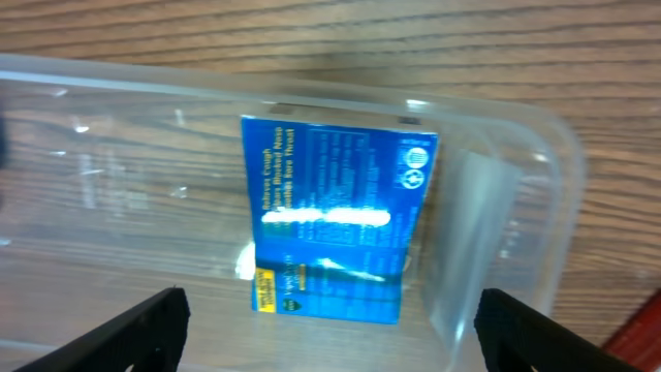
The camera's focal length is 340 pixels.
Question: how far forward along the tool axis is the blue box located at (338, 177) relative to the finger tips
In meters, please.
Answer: 0.062 meters

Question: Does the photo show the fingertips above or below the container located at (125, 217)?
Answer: Below

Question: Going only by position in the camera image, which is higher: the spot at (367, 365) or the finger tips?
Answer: The finger tips

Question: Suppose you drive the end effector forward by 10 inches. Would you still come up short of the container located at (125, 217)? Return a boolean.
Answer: False

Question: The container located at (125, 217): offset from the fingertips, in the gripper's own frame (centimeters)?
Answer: 12.8 centimeters to the left, 3.5 centimeters down, 10.9 centimeters forward

